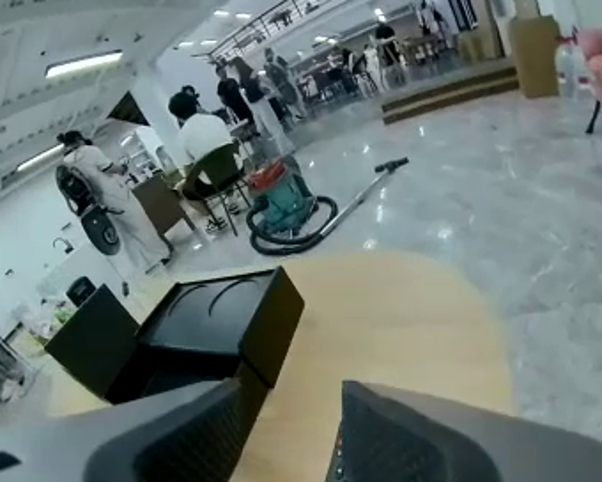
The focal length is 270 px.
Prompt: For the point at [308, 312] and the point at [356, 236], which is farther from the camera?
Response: the point at [356, 236]

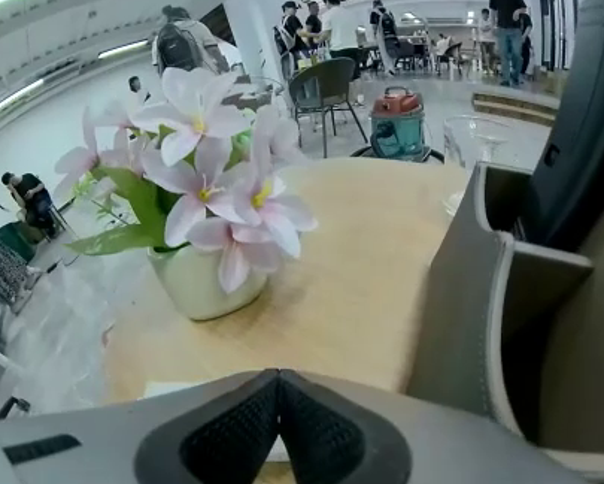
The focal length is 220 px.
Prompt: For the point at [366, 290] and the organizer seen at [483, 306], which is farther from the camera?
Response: the point at [366, 290]

